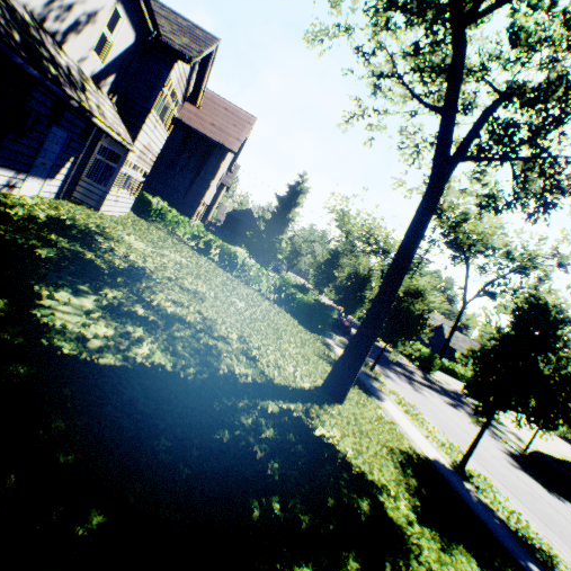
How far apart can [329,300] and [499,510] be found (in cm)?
5732

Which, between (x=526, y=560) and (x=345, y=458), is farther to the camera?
(x=526, y=560)

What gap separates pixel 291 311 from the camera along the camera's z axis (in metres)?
24.6

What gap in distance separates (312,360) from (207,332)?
7472 millimetres

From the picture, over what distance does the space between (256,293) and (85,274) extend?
48.9 feet

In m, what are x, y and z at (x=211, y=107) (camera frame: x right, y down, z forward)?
(-6.03, -14.33, 27.74)

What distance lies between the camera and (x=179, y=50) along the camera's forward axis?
12224 millimetres

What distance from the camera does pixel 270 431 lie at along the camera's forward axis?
6.18 m

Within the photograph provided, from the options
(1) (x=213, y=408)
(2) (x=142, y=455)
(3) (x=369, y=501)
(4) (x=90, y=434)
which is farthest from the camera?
(3) (x=369, y=501)

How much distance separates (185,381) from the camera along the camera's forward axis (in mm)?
5716

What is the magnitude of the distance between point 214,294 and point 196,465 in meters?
9.98

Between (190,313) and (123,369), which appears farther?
(190,313)

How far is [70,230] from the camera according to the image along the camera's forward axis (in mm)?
8821

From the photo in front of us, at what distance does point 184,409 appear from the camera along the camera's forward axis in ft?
16.4

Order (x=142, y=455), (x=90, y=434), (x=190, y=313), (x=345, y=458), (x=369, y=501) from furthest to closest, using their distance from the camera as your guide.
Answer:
(x=190, y=313) → (x=345, y=458) → (x=369, y=501) → (x=142, y=455) → (x=90, y=434)

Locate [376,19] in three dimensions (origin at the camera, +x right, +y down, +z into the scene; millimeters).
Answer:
(3645, -10745, 14192)

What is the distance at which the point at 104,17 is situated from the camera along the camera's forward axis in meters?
9.01

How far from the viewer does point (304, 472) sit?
18.8 feet

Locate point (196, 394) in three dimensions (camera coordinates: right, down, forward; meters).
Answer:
(-1.40, 1.68, 5.60)

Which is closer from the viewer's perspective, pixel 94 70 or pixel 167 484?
pixel 167 484

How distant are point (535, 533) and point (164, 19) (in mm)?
21118

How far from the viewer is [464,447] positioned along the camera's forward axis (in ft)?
55.7

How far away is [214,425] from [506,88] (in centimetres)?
1510
